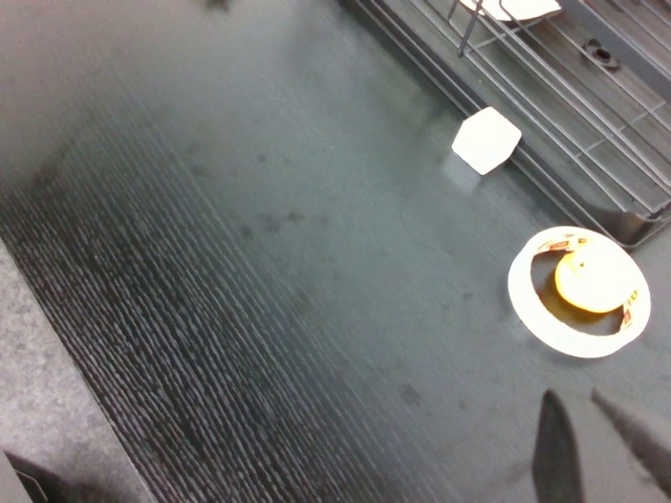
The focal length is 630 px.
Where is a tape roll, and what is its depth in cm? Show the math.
Location: (588, 291)
Edges: (528, 242), (628, 342)
Apparent size = sqrt((628 - 528)^2 + (342 - 242)^2) = 141 px
True size: about 9.1 cm
Distance from the camera = focal length * true size / apparent size = 630 * 9.1 / 141 = 40.7 cm
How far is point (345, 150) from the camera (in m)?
0.479
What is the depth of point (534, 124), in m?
0.495
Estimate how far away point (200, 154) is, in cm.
45.3
